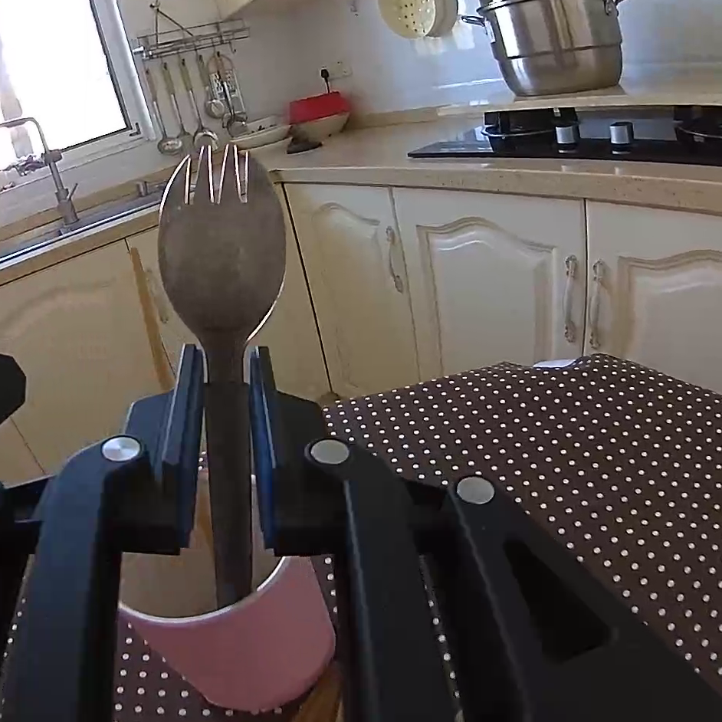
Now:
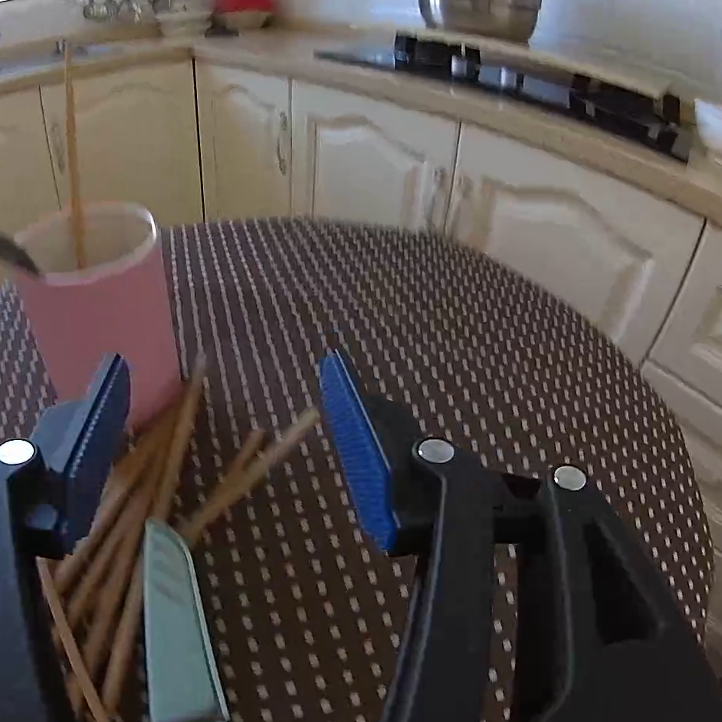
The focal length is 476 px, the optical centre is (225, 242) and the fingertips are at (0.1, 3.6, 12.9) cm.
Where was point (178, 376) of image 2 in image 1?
[333, 648]
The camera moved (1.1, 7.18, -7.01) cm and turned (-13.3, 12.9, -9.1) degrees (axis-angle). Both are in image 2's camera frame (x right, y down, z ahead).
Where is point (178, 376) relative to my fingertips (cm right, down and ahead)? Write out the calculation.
Same point in image 1: (333, 648)
Lens distortion: too large to triangulate
Depth by eye ≈ 27.0 cm
Right of the camera ≈ -2.8 cm
Down from the camera ≈ 7.8 cm
Offset = (right, down, depth) - fingertips = (-2.8, 7.8, 27.0) - (0.1, 3.6, 12.9) = (-2.9, 4.2, 14.1) cm
If I closed now, would that point be between the fingertips? no
